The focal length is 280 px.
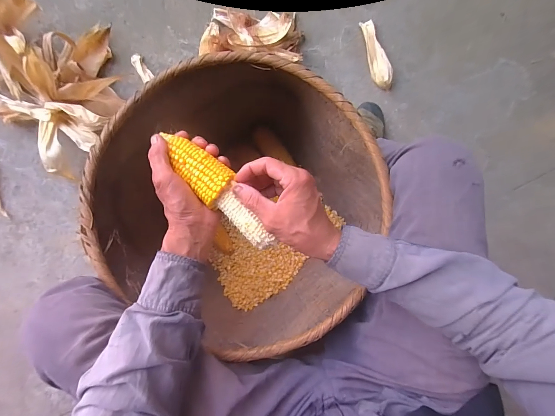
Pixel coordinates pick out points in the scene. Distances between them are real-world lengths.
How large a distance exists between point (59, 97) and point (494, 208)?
1.29 meters

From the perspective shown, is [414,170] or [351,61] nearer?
[414,170]

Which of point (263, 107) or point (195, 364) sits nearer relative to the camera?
point (195, 364)

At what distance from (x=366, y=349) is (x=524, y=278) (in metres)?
0.77

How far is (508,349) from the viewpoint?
10.99 inches

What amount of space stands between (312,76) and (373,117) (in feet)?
1.42

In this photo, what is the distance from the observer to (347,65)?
86.8 centimetres

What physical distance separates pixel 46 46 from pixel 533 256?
1518mm

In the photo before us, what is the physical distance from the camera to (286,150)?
0.77m

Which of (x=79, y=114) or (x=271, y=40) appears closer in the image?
(x=79, y=114)

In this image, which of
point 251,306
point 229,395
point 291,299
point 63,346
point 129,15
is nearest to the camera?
point 63,346

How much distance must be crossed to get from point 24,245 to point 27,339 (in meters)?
0.65

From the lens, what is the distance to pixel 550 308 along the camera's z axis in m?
0.28

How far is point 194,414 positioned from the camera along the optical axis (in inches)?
13.60

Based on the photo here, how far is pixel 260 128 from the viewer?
751 millimetres

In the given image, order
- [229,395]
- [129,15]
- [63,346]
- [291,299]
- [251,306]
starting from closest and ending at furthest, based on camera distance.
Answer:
[63,346], [229,395], [291,299], [251,306], [129,15]

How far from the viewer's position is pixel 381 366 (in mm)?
404

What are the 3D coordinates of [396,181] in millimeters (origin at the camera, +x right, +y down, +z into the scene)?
(167, -38, 393)

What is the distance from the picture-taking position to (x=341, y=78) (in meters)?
0.86

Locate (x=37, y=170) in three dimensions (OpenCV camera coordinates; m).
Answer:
(-0.691, -0.109, 0.807)

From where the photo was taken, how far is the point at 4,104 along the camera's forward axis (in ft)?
2.54

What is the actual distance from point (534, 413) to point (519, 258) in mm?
804

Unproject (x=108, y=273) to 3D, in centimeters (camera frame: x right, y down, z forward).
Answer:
(-24.7, 9.5, 40.8)
